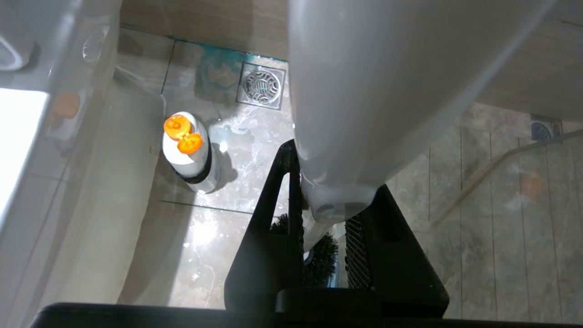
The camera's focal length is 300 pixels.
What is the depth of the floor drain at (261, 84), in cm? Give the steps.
Real size ~ 9.9 cm
Opposite edges: (257, 106), (265, 66)
Size in the image = sqrt((265 - 257)**2 + (106 - 66)**2) = 41 px
Depth = focal length * real size / size in the image = 300 * 9.9 / 41 = 72.4 cm
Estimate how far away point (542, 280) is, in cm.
65.9
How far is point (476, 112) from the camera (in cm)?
74.2
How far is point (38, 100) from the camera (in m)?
0.189
